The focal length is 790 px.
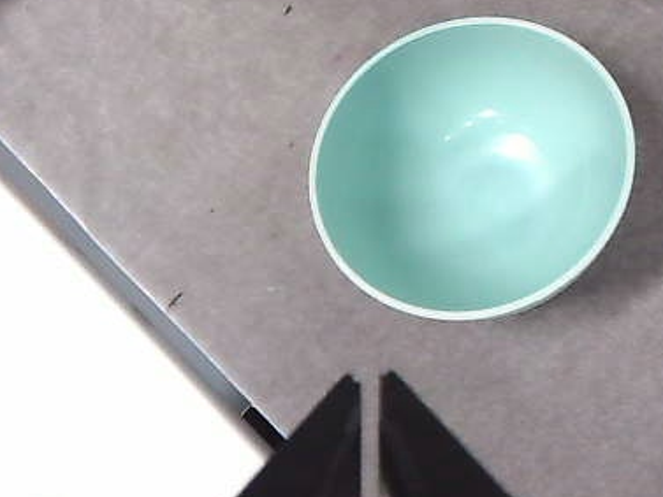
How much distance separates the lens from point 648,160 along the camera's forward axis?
0.319 metres

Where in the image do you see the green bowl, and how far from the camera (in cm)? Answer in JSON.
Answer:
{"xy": [473, 167], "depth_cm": 33.5}

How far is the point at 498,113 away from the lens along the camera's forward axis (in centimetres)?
32.3

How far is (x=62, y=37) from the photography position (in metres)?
0.452

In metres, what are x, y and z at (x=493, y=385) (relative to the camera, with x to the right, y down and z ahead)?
(0.064, 0.054, 0.314)

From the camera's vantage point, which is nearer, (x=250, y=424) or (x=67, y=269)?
(x=250, y=424)

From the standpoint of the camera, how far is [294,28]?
1.306 ft

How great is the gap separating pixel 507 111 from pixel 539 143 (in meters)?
0.018

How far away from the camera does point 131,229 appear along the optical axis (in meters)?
0.396

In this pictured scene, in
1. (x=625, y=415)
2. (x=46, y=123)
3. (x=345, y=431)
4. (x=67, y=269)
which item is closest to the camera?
(x=345, y=431)

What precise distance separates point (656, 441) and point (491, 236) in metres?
0.099

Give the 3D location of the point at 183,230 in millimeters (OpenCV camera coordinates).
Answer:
(-71, -9, 385)

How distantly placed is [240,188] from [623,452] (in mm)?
204

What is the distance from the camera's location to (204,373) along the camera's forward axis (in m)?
0.362

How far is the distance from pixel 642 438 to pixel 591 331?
4.3 cm

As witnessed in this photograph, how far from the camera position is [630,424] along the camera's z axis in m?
0.292

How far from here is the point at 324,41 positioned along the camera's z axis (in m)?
0.390

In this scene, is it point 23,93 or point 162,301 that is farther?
point 23,93
